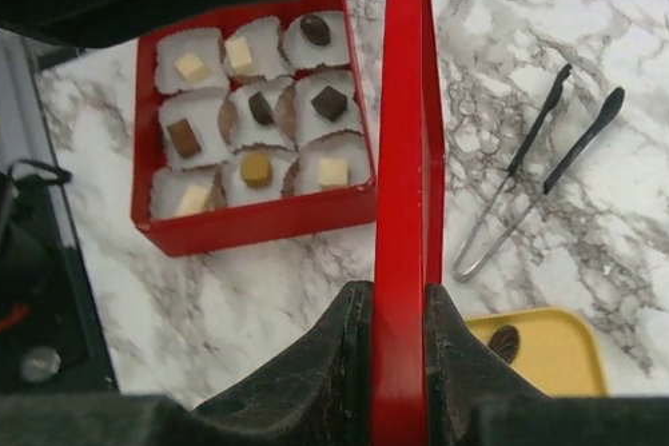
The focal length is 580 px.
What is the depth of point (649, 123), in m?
0.552
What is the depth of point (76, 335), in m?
0.475
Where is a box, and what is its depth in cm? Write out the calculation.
Pixel: (333, 210)
Opposite edges: (134, 136), (362, 95)
Size in the image = √((362 − 134)² + (136 − 95)²) = 232 px
True size ≈ 20.4 cm
Distance = focal length × true size / size in the image = 580 × 20.4 / 232 = 51.0 cm
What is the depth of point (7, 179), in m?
0.423
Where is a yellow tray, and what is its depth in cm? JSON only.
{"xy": [557, 363], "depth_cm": 45.3}
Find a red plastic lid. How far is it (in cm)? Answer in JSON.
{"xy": [411, 136], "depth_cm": 15.5}
